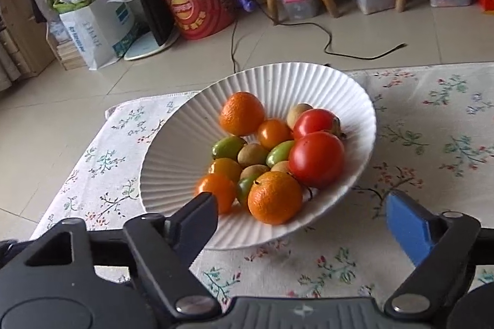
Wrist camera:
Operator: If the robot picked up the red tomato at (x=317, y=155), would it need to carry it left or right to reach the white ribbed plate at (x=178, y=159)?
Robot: left
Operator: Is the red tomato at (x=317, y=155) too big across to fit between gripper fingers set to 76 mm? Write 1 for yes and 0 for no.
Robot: 0
